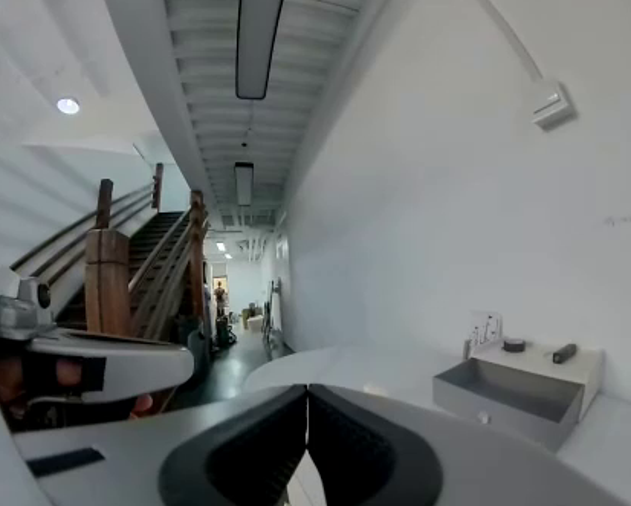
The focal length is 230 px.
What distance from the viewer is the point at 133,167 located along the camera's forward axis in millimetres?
3122

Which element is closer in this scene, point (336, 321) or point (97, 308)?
point (97, 308)

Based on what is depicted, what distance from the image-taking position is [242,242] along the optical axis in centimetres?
370.9

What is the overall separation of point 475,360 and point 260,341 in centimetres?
345.3

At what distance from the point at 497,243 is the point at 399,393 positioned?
43.1 cm

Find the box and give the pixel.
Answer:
[518, 395]

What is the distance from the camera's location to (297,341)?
8.160 feet

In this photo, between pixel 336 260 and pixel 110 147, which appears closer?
pixel 336 260

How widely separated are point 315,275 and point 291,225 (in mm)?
1080

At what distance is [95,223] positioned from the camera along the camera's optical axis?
2.24m

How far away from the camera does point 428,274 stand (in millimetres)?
734

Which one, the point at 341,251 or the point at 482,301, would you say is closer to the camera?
the point at 482,301

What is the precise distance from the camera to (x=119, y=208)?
2.74 m

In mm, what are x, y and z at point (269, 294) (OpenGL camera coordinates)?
(-732, -659, -3589)

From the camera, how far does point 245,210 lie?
3.60m

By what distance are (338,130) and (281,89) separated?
73.8cm

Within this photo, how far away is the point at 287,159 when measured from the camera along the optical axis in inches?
108.43

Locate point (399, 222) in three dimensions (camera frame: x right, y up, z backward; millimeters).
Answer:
(331, 122, -882)

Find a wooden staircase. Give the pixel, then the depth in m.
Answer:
(126, 272), 0.875 m
